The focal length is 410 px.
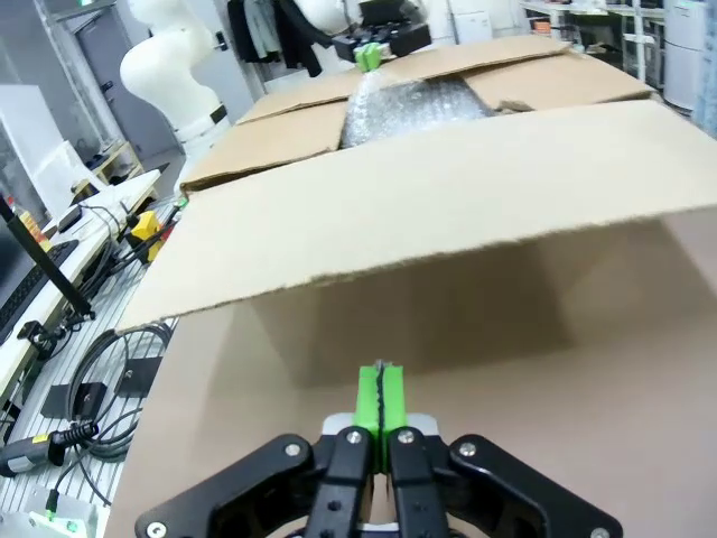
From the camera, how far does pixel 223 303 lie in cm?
16.3

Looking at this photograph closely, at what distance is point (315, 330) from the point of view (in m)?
0.28

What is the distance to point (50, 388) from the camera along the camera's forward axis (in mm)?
518

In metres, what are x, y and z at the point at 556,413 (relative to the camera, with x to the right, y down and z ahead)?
(0.103, 0.070, 0.183)

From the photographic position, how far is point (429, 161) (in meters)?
0.20

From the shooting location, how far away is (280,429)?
8.82 inches

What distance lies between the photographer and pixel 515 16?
3236 mm

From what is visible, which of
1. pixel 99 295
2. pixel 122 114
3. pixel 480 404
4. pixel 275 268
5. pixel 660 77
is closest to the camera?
pixel 275 268

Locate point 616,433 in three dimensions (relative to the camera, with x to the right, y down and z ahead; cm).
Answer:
(13.1, 7.8, 16.2)

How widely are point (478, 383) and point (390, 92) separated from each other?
0.24m

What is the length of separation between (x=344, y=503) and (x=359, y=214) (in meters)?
0.13

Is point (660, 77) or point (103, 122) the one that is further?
point (103, 122)

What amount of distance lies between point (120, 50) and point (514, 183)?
4994 mm

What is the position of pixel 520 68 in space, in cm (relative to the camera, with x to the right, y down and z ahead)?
(13.8, -17.8, 28.9)

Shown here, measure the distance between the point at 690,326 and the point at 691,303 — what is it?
21 mm

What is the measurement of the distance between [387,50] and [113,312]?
2.123 ft

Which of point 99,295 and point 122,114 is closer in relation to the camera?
point 99,295

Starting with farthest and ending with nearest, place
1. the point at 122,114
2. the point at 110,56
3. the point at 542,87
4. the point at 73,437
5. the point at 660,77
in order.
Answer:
the point at 122,114 → the point at 110,56 → the point at 660,77 → the point at 73,437 → the point at 542,87

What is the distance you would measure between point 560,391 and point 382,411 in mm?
124

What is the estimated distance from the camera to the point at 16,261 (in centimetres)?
78.2

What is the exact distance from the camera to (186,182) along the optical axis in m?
0.27

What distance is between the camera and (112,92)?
3.82m
